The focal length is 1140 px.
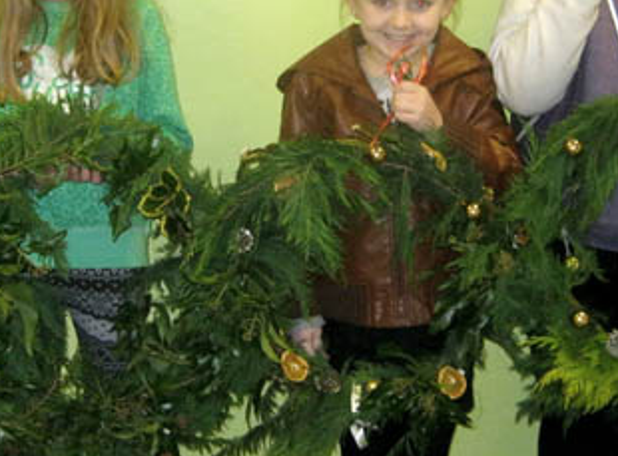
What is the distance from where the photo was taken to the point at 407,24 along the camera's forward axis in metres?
2.00

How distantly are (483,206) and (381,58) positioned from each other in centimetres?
35

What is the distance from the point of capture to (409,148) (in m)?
1.90

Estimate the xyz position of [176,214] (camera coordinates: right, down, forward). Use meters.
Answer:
(-0.22, -0.02, 1.88)

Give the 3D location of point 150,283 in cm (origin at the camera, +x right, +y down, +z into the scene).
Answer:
(-29, 10, 207)

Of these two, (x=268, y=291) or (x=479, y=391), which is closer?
(x=268, y=291)

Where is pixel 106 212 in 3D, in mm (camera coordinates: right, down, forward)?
(-381, -30, 2138)

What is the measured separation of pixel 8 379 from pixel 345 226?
2.11ft

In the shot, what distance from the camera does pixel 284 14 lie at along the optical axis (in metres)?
2.45

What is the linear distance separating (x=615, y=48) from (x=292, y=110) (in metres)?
0.59

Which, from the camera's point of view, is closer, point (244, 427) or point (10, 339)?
point (10, 339)

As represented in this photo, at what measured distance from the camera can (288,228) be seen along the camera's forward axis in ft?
6.03

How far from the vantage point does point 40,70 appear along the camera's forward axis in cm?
212

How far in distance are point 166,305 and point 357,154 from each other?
44cm

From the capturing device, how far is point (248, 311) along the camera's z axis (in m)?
1.89

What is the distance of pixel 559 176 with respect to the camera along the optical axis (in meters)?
1.88

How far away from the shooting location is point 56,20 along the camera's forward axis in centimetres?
214

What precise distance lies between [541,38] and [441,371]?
597 mm

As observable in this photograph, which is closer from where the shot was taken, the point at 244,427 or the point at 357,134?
the point at 357,134

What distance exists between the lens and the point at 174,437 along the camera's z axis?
1978mm

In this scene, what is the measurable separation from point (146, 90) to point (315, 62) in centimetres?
34
